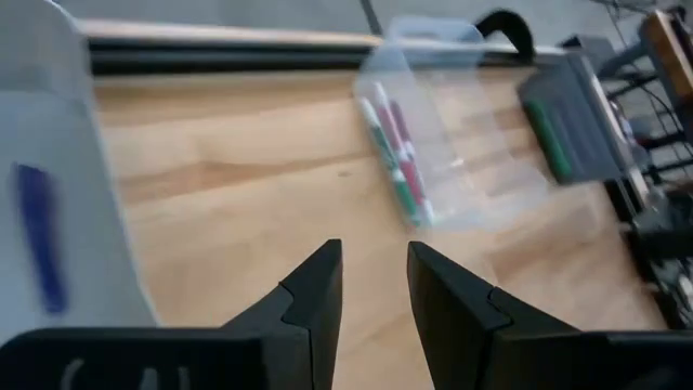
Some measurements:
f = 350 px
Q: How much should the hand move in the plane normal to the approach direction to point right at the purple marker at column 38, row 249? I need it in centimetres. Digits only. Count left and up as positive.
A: (+19.1, -4.2)
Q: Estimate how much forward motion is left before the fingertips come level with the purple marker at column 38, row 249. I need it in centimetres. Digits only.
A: 8.3
